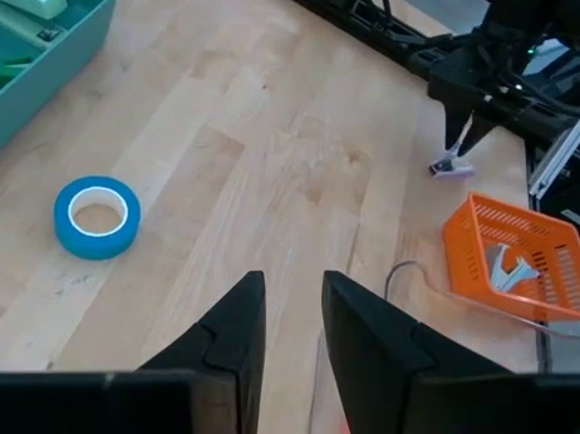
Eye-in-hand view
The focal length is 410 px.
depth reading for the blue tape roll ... 31.5 cm.
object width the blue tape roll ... 6.0 cm.
